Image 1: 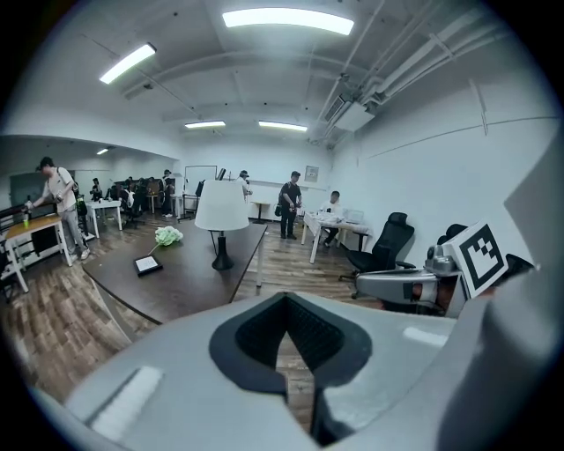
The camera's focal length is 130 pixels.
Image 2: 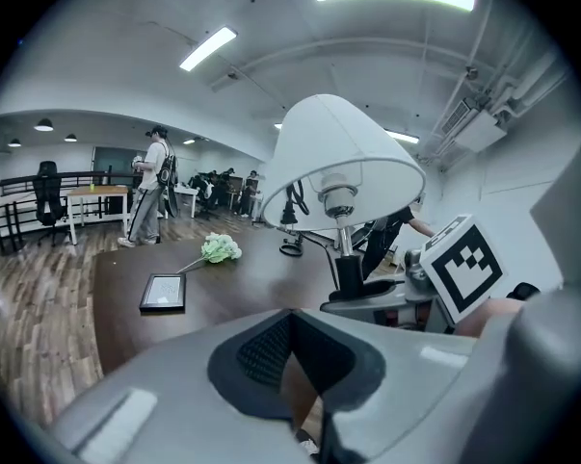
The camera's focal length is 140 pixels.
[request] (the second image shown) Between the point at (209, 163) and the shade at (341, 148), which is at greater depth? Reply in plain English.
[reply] The point at (209, 163) is farther.
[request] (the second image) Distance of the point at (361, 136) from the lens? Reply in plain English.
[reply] About 0.1 m from the camera.
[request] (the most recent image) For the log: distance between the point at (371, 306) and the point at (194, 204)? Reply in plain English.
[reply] That's roughly 4.1 m.
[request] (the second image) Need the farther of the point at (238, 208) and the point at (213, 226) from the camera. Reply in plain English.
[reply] The point at (238, 208) is further away.
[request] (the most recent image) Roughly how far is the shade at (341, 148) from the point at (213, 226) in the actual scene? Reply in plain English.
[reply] The distance is about 3.6 m.
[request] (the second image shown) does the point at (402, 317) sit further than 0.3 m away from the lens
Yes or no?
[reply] No
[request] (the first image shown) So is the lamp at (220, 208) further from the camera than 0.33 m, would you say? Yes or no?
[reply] Yes
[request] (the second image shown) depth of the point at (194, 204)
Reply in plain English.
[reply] Looks like 3.3 m.
